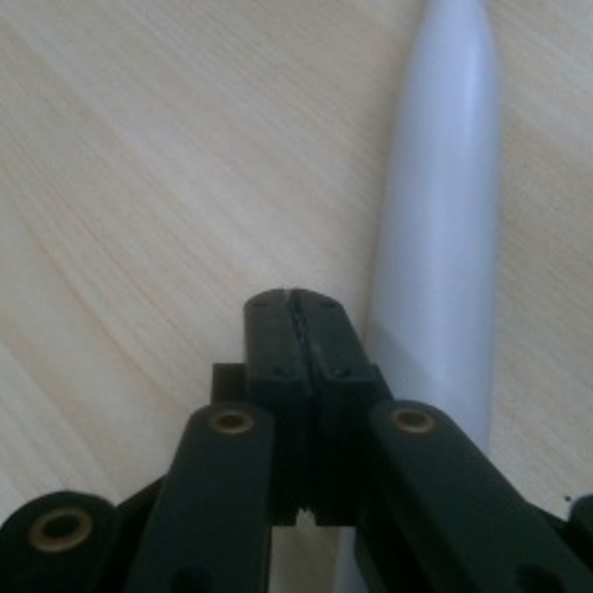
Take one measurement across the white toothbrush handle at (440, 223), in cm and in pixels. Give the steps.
Physical span ≈ 2.6 cm
Endpoints: (382, 221), (496, 225)
Apparent span = √((496 − 382)² + (225 − 221)²) = 114 px
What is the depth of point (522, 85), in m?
0.15
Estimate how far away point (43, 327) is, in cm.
13.1
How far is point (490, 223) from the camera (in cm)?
12.4
